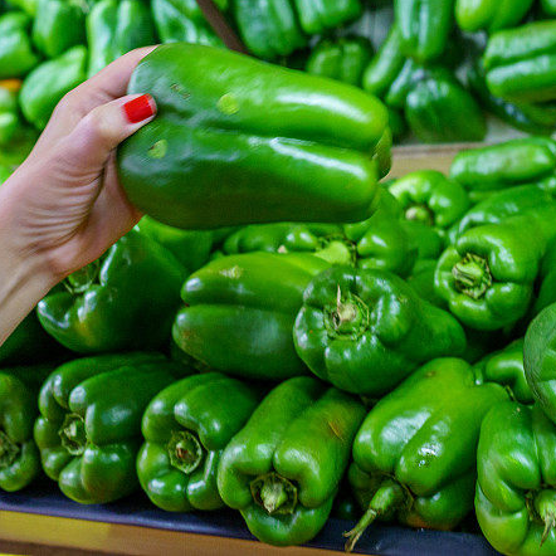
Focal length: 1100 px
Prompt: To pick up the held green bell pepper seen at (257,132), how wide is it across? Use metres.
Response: roughly 0.081 m

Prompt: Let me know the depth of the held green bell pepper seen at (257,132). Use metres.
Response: roughly 0.543 m

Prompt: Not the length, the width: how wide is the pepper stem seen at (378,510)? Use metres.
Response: roughly 0.012 m

